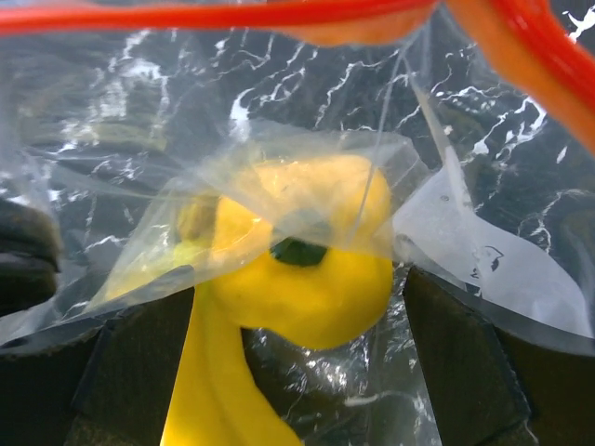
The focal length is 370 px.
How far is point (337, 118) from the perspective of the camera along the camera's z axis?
213 mm

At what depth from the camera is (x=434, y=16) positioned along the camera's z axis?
0.21 m

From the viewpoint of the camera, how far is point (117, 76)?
249mm

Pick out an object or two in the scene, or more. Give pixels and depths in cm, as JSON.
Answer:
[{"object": "zip strip", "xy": [232, 17], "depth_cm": 23.5}]

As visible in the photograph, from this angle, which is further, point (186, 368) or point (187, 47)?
point (187, 47)

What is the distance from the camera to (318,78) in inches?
8.60

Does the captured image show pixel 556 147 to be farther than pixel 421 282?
Yes

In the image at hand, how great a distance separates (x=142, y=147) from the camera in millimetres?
239

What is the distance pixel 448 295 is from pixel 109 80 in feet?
0.85

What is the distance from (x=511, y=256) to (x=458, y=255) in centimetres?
2.6

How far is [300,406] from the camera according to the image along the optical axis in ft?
0.66

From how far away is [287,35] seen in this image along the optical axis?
0.23 metres

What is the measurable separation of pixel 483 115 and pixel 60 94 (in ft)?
0.92

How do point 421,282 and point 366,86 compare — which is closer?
point 421,282

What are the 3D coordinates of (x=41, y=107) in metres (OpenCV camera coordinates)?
(-0.188, -0.087, 0.260)

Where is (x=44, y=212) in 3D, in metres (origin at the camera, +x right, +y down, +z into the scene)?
(-0.177, -0.010, 0.248)

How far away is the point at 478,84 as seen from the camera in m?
0.20

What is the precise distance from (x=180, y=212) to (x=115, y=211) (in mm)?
49
